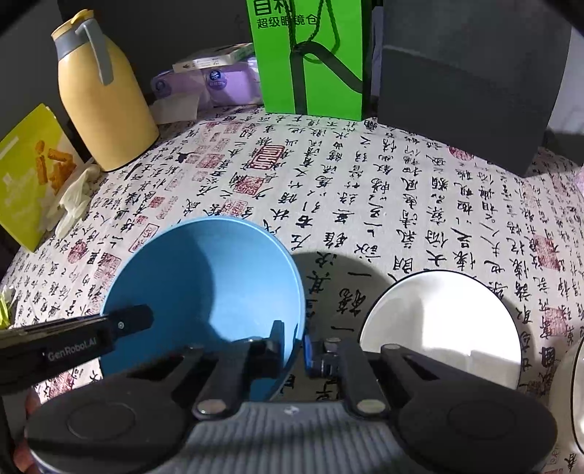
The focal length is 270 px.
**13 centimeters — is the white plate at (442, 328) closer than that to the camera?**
no

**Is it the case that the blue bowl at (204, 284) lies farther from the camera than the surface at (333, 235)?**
no

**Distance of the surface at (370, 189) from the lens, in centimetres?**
29.8

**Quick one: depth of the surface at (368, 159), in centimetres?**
33.0

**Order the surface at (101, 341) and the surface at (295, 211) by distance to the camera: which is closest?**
surface at (101, 341)

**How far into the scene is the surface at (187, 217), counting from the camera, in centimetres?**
30.7

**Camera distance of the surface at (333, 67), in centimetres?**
32.6

